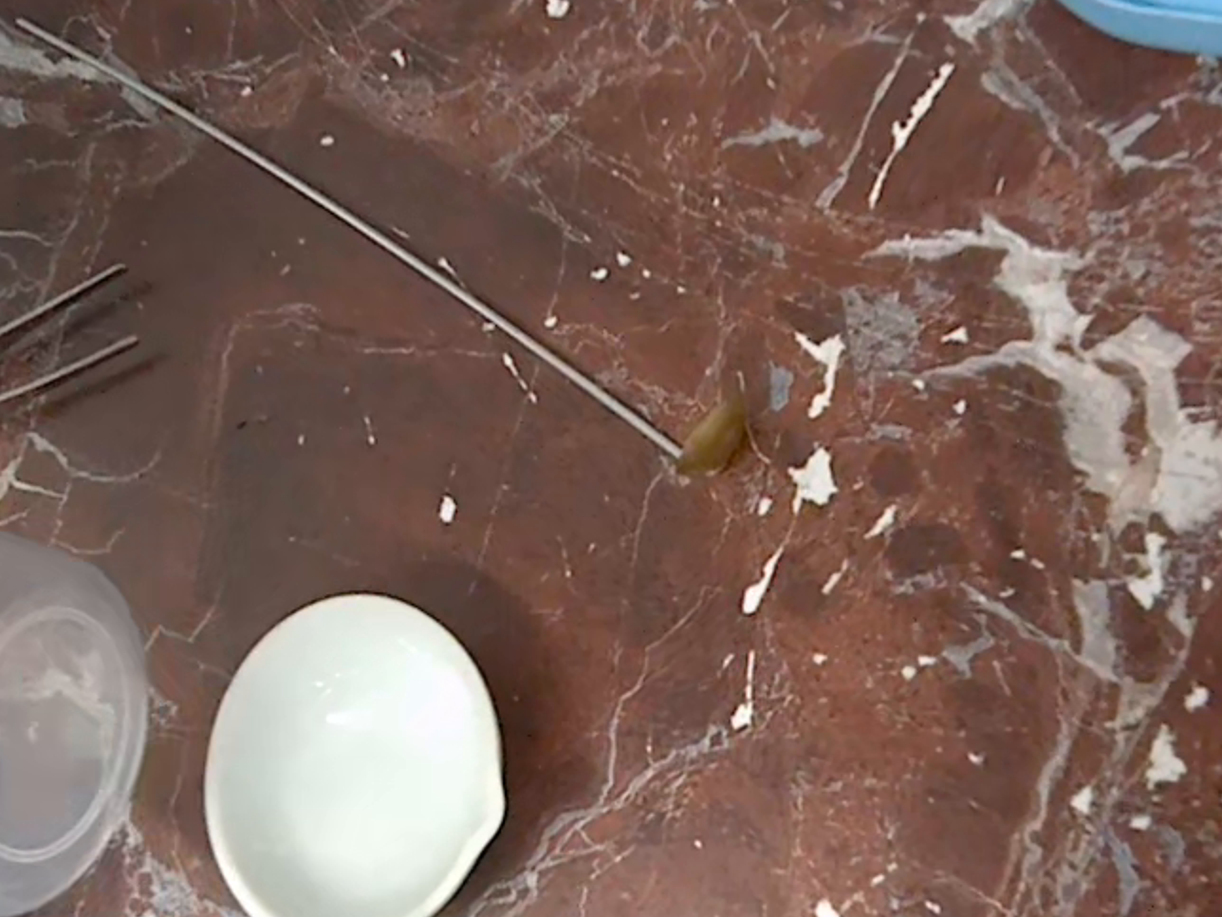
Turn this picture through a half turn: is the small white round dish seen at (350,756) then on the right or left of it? Right.
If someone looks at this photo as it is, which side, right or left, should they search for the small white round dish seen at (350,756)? Left.
